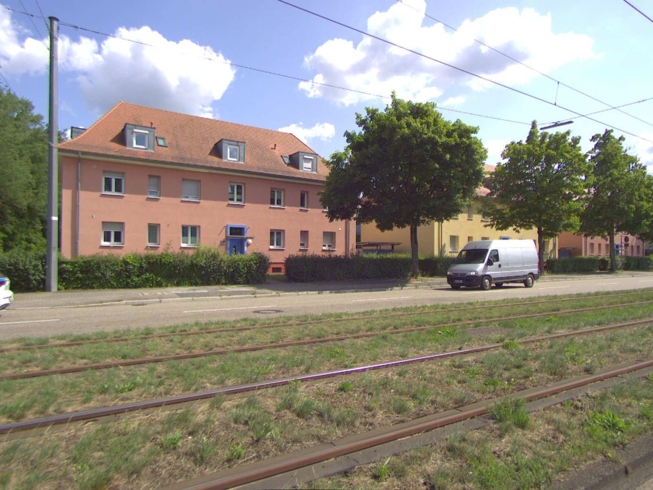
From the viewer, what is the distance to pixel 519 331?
6880mm

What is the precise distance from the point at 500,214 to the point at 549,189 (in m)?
3.89

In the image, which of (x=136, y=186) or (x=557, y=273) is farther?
(x=557, y=273)

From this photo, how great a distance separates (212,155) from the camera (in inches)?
1057

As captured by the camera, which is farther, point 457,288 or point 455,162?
point 455,162

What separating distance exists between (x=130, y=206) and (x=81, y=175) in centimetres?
299

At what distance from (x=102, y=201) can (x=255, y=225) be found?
9616 millimetres

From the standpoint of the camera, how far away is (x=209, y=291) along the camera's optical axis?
15.6 metres

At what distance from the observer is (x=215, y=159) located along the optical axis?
1030 inches

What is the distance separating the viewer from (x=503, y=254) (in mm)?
20957

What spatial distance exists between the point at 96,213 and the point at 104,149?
3553 mm

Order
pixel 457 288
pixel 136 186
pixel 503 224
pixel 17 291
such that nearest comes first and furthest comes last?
pixel 17 291, pixel 457 288, pixel 136 186, pixel 503 224

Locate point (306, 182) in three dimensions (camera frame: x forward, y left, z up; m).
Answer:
(30.27, 1.55, 4.52)

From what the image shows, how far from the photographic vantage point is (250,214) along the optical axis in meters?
27.7

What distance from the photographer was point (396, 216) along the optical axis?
24.5 metres

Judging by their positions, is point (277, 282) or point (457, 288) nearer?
point (457, 288)

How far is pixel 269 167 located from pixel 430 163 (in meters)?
12.5

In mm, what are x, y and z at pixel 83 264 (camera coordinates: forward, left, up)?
(16378, 10244, -775)

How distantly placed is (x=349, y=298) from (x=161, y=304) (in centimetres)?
603

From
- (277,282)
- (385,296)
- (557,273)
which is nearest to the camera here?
(385,296)

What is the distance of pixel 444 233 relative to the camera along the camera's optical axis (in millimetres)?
35398

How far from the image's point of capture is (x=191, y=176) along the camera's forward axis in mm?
25689

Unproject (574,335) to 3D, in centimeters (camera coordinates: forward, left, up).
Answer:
(658, -393, -138)
